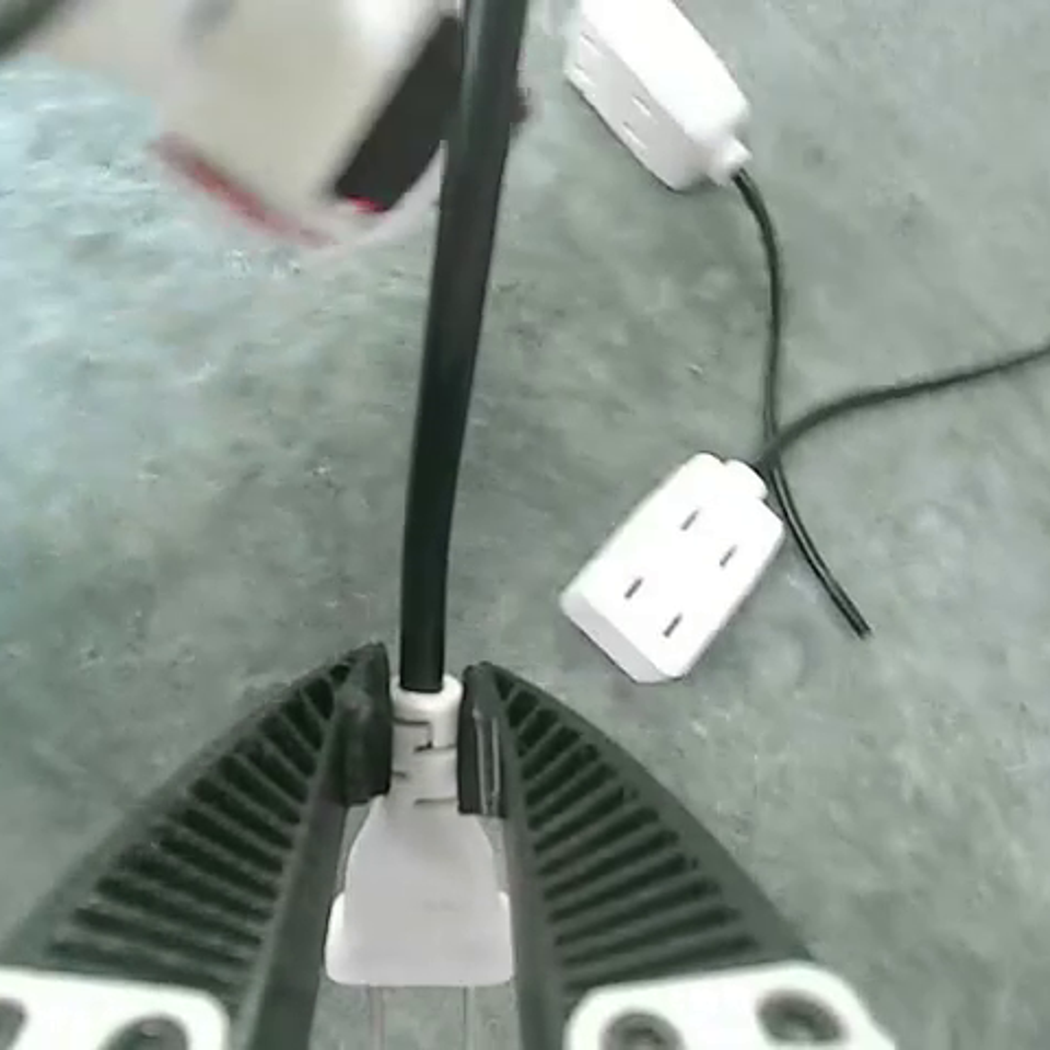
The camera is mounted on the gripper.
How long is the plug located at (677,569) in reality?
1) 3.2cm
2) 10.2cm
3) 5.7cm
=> 3)
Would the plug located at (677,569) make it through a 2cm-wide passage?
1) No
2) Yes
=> 1)
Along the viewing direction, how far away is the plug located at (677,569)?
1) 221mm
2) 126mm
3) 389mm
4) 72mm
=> 1)
